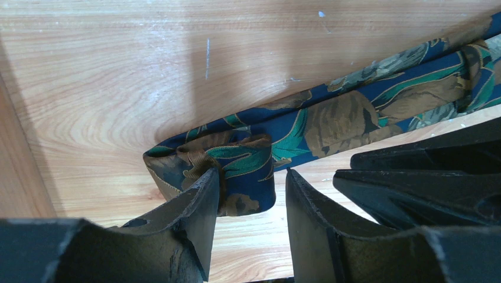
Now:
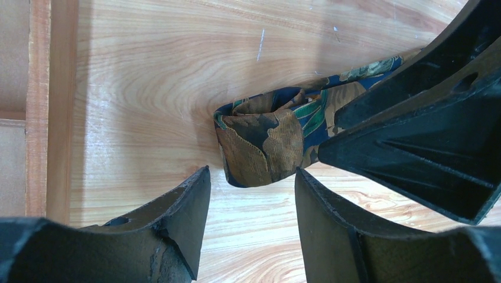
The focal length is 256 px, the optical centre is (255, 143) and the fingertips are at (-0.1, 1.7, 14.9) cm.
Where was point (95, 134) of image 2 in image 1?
[57, 170]
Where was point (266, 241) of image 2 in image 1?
[246, 245]
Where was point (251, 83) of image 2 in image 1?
[203, 105]
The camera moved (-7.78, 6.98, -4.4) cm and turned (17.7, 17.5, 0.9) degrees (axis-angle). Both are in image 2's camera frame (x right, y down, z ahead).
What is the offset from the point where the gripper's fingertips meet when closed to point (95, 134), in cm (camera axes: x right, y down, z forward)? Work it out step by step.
Same point in image 1: (57, 170)
Lens distortion: small
Without the rotation = (57, 170) rotated by (-17.7, -17.5, -0.9) degrees = (-152, 293)
Shift in x = -152 - 95 = -247 px
Pixels from centre = -152 - 255 = -407 px
Depth = (focal length * move right - pixels from centre * move ahead) / shift = (256 * (-7.78) - (-407) * (-4.4)) / (-247) = (-1991.68 - 1790.8) / (-247) = -3782.48 / (-247) = 15.3 cm
Right of the camera = (x - centre x) * depth / focal length = (95 - 255) * 15.3 / 256 = -9.6 cm
Down from the camera = (y - centre y) * depth / focal length = (134 - 143) * 15.3 / 256 = -0.5 cm
Offset = (right, down, depth) - fingertips = (-9.6, -0.5, 15.3) - (-0.1, 1.7, 14.9) = (-9.5, -2.2, 0.4) cm
Would closing now pinch that exact spot? no
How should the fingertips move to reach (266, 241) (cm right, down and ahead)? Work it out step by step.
Same point in image 1: (246, 245)
Lens distortion: small
Without the rotation = (246, 245) rotated by (-17.7, -17.5, -0.9) degrees = (156, 367)
Shift in y = 367 - 241 = 126 px
Pixels from centre = 367 - 143 = 224 px
Depth = (focal length * move down - pixels from centre * move ahead) / shift = (256 * 6.98 - 224 * (-4.4)) / 126 = (1786.88 - (-985.6)) / 126 = 2772.48 / 126 = 22.0 cm
Right of the camera = (x - centre x) * depth / focal length = (266 - 255) * 22.0 / 256 = 0.9 cm
Down from the camera = (y - centre y) * depth / focal length = (241 - 143) * 22.0 / 256 = 8.4 cm
Offset = (right, down, depth) - fingertips = (0.9, 8.4, 22.0) - (-0.1, 1.7, 14.9) = (1.0, 6.7, 7.1) cm
Would closing now pinch that exact spot? no
